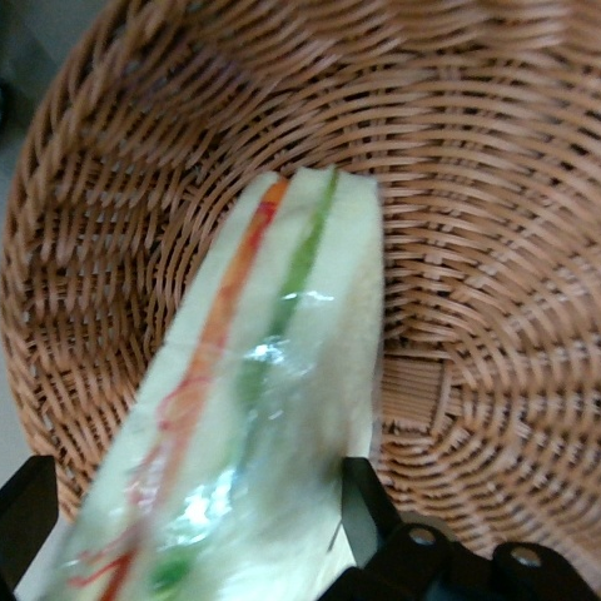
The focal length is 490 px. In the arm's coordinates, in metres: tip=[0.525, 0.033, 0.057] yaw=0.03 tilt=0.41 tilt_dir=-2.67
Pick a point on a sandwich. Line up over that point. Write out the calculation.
Sandwich: at (249, 426)
Where the gripper would land: (204, 462)
Error right in the image ≈ 0.024 m
Error up in the image ≈ 0.033 m
Image right, in the arm's axes = (cos(yaw), sin(yaw)) = (cos(0.03), sin(0.03)) = (1.000, 0.030)
Image up, in the arm's axes = (-sin(yaw), cos(yaw)) = (-0.030, 1.000)
Move = error right × image right + error up × image up = 0.024 × (1.000, 0.030) + 0.033 × (-0.030, 1.000) = (0.023, 0.034) m
Goal = tip + move = (0.525, 0.033) + (0.023, 0.034) = (0.548, 0.067) m
Distance to move = √(0.023² + 0.034²) = 0.041 m
Lined up already (within 0.02 m)? 0.041 ≥ 0.02, so no
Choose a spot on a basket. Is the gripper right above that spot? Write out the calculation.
Basket: at (539, 312)
Where the gripper would land: (204, 462)
Error right in the image ≈ 0.097 m
Error up in the image ≈ 0.052 m
Image right, in the arm's axes = (cos(yaw), sin(yaw)) = (cos(0.03), sin(0.03)) = (1.000, 0.030)
Image up, in the arm's axes = (-sin(yaw), cos(yaw)) = (-0.030, 1.000)
Move = error right × image right + error up × image up = 0.097 × (1.000, 0.030) + 0.052 × (-0.030, 1.000) = (0.095, 0.055) m
Goal = tip + move = (0.525, 0.033) + (0.095, 0.055) = (0.620, 0.088) m
Distance to move = √(0.095² + 0.055²) = 0.110 m
Lined up (within 0.02 m)? 0.110 ≥ 0.02, so no
